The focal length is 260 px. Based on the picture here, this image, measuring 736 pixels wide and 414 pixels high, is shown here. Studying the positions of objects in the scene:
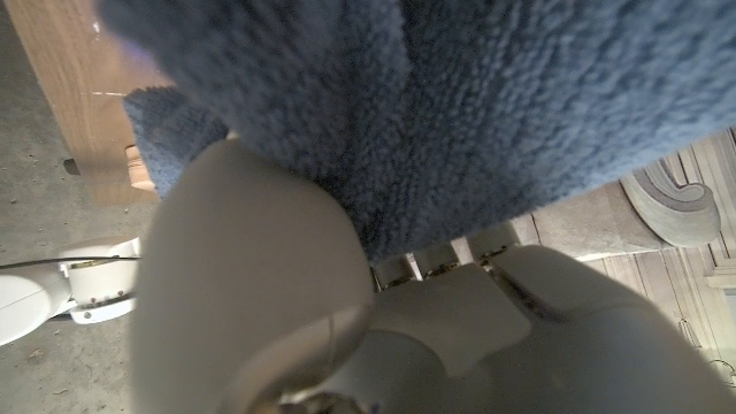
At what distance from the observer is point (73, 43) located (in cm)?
15.9

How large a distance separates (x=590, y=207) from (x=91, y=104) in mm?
778

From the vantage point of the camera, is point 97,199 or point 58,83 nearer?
point 58,83

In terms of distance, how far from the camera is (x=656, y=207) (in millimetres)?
471

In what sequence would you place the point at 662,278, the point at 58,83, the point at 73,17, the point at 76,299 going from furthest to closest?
1. the point at 662,278
2. the point at 76,299
3. the point at 58,83
4. the point at 73,17

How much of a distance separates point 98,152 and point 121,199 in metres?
0.281

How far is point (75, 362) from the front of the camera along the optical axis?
1.690 feet

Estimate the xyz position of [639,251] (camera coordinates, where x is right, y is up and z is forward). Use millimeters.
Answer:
(534, -65, 495)

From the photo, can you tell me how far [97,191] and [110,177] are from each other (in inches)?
3.58

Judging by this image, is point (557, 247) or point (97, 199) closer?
point (97, 199)

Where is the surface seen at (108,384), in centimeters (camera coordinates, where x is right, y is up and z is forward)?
(-54.2, -33.1, 54.4)

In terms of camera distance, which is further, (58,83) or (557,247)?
(557,247)

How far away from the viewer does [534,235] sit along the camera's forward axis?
600 millimetres

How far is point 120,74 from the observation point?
19.2 cm

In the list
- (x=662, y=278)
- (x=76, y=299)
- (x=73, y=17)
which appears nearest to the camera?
(x=73, y=17)

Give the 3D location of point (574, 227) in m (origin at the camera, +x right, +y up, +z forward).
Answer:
(0.456, -0.024, 0.555)

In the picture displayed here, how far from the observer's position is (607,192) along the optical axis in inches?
20.30

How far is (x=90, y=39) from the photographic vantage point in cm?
15.9

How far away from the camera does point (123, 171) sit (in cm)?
38.2

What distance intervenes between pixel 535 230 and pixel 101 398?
100.1 centimetres

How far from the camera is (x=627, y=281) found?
0.517 metres

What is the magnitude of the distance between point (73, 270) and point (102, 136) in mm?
133

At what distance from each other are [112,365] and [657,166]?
114.1 cm
